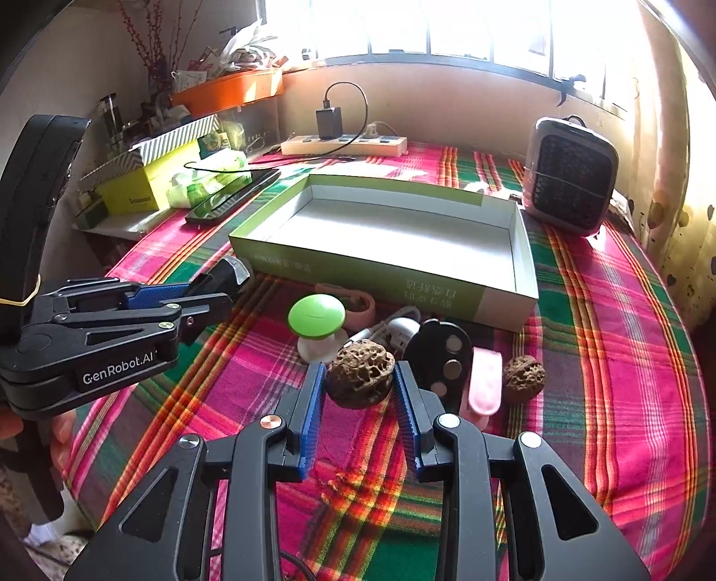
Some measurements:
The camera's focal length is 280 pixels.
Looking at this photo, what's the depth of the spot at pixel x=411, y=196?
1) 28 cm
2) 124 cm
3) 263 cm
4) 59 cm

1)

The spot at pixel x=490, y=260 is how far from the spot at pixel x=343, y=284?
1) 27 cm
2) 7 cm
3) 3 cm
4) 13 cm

4)

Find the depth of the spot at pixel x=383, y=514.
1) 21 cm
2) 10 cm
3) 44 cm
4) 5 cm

2)

